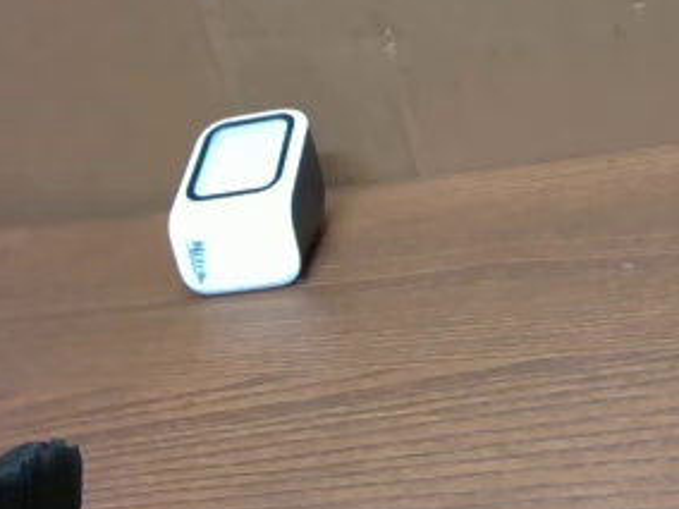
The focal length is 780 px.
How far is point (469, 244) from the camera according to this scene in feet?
1.757

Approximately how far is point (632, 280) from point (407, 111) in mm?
268

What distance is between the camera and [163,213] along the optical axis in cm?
74.1

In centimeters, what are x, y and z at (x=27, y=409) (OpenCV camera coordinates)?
(-18.5, 9.3, 50.4)

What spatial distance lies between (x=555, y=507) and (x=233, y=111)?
0.473m

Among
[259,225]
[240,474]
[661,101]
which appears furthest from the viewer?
[661,101]

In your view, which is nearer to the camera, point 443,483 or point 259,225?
point 443,483

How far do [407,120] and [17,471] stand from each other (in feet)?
1.904

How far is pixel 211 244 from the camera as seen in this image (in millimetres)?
548

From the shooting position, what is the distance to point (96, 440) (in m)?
0.455

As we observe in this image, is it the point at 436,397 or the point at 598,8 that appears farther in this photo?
the point at 598,8

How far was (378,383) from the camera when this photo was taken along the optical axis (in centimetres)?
42.8

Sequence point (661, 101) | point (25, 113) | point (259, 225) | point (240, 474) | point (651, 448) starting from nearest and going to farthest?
point (651, 448) → point (240, 474) → point (259, 225) → point (661, 101) → point (25, 113)

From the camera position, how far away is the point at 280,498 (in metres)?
0.375

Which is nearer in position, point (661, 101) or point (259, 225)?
point (259, 225)

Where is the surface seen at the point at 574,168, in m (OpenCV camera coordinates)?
(0.190, -0.069, 0.601)

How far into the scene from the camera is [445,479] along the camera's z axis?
354 millimetres

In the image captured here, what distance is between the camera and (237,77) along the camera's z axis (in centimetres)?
67.3

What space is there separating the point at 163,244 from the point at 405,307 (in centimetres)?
26.8

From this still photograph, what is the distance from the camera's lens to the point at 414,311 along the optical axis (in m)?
0.481

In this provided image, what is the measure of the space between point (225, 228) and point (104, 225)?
257mm

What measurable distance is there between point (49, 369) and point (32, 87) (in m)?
0.315

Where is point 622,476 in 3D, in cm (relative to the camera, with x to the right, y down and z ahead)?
(12.1, 9.5, 32.3)
